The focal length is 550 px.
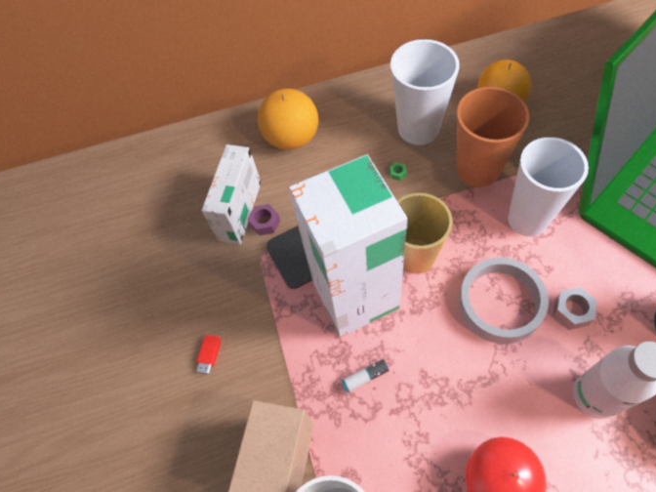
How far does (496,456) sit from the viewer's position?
46.9 cm

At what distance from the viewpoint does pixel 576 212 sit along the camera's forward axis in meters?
0.64

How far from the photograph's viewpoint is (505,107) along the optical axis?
0.62 m

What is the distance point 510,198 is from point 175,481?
19.01 inches

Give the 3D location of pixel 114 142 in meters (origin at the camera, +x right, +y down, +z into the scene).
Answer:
(-0.283, -0.139, 0.750)

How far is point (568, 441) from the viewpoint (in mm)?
525

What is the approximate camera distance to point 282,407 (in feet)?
1.60

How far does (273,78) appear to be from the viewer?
3.014 ft

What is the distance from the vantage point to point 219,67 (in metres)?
0.87

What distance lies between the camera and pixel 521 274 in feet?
1.95

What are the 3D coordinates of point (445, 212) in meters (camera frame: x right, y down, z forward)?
(0.123, -0.035, 0.565)

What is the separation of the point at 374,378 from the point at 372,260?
6.25 inches

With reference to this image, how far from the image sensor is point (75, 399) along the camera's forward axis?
1.942 feet

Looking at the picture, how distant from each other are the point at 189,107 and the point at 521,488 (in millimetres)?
747

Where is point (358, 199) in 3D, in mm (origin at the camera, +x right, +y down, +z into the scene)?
(25, -37, 439)

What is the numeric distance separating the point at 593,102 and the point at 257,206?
1.535ft
